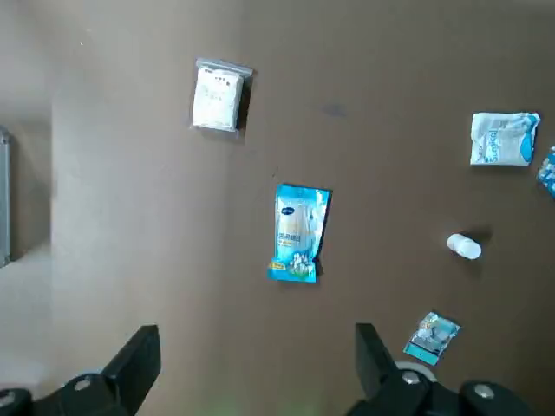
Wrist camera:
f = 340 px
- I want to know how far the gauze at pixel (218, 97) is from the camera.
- 54.8 centimetres
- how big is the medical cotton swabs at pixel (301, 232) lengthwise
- 17.5 centimetres
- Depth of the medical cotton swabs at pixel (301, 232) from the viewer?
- 60.8 centimetres
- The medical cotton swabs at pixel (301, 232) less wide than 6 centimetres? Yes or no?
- no
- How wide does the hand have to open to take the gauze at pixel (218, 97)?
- 9.0 centimetres
